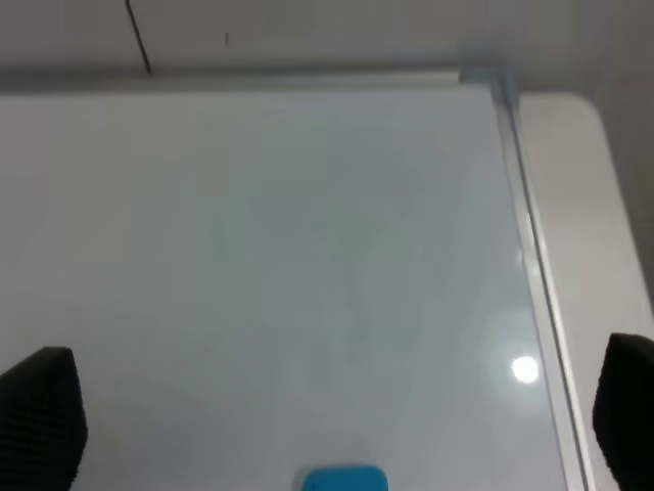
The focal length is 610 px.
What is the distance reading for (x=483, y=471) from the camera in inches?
15.07

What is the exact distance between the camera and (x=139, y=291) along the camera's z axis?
1.414ft

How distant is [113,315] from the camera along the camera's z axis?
0.422m

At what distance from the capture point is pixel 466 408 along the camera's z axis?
1.312 ft

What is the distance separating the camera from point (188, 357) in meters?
0.410

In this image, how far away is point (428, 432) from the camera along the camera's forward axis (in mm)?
393

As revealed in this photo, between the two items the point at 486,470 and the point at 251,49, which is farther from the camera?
the point at 251,49

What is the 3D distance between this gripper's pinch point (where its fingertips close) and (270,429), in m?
0.286

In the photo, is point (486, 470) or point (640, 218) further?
point (640, 218)

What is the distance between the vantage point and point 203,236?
1.483 ft

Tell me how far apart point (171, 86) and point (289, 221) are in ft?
0.546

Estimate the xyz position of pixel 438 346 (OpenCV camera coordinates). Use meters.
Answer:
(0.077, 0.066, 0.419)

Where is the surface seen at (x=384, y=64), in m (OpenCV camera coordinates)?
(0.050, -0.154, 0.515)

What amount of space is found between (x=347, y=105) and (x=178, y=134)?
141mm

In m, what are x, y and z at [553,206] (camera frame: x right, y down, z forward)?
(0.185, -0.035, 0.500)

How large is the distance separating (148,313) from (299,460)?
14.2 centimetres

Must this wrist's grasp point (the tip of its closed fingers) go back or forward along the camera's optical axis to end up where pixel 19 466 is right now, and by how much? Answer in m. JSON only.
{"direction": "back", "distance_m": 0.024}

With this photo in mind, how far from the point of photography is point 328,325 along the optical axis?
42.3cm

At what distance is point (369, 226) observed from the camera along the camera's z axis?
1.508ft

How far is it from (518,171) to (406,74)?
12.4 cm

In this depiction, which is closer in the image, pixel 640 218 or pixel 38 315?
pixel 38 315

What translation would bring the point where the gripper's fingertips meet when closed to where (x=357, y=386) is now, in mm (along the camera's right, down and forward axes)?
(17, 59, 285)

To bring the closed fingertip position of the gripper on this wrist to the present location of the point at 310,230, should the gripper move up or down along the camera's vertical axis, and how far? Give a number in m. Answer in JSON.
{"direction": "up", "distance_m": 0.045}

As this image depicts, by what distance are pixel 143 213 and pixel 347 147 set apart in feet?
0.547

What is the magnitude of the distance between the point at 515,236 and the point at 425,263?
0.073 metres
